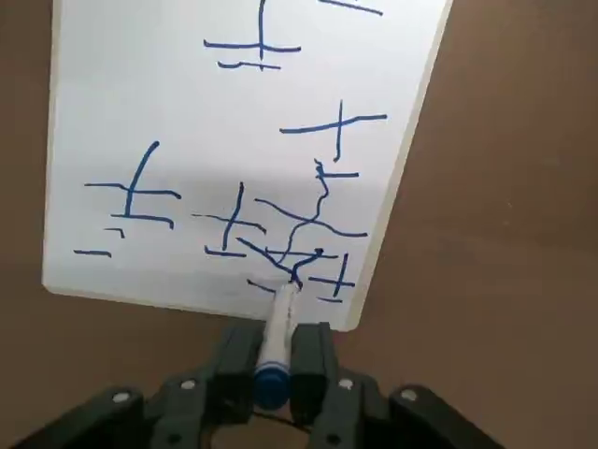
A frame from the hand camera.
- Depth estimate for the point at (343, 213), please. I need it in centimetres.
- 25.3 cm
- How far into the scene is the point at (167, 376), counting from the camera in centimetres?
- 27.3 cm
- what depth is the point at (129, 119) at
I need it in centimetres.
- 21.7 cm
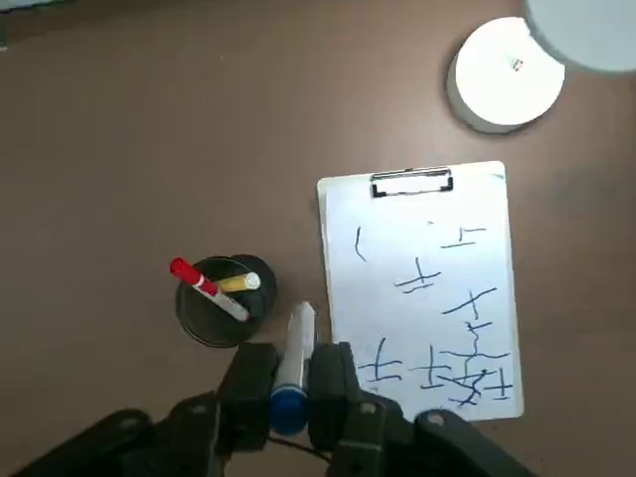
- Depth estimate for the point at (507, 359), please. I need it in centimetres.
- 46.2 cm
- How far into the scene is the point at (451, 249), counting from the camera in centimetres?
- 45.9 cm
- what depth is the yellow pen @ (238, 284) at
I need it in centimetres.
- 36.8 cm
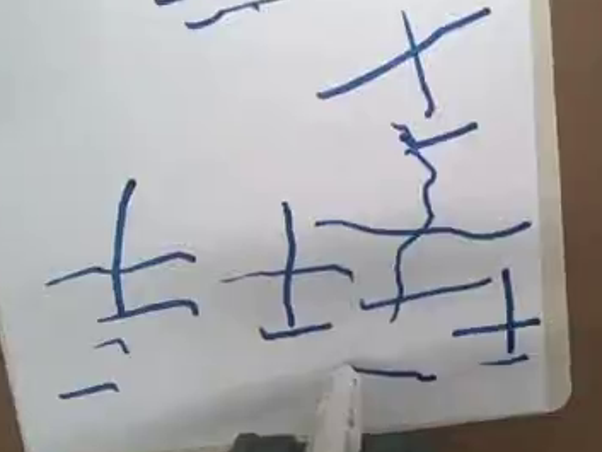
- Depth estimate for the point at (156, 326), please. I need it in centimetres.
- 26.4 cm
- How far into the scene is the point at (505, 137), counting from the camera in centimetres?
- 24.6 cm
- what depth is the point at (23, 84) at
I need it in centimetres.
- 25.4 cm
